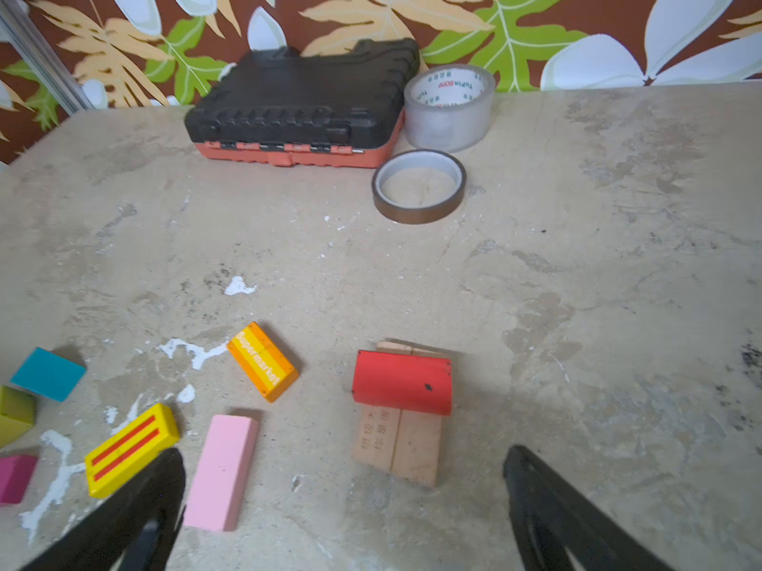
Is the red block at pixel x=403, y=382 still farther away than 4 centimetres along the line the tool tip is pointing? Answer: Yes.
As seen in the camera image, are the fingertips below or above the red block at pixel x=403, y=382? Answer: Below.
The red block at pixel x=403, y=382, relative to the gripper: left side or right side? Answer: Right.
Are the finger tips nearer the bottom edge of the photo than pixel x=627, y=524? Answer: No.
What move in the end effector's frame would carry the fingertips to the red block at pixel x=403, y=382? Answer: Right by 3.9 centimetres / down by 5.2 centimetres / forward by 8.8 centimetres.
